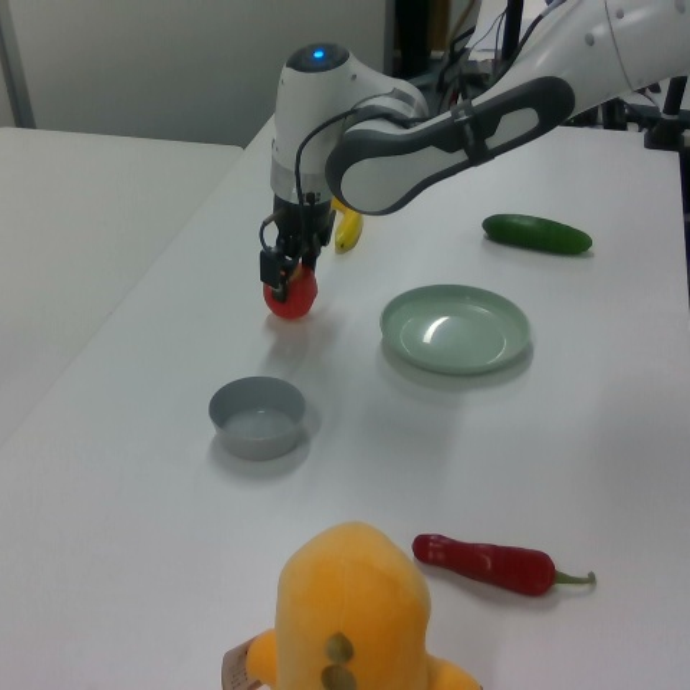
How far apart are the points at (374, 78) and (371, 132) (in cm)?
9.1
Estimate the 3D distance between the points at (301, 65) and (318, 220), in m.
0.21
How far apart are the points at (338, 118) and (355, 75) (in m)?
0.05
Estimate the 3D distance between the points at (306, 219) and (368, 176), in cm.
18.7
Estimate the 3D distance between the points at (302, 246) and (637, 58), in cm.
45.5
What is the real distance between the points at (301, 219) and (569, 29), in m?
0.38
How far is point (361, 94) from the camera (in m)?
0.99
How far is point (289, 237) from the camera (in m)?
1.14
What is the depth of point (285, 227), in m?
1.13
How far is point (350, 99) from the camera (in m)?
0.99
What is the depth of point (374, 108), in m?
0.97
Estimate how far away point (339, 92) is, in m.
0.98
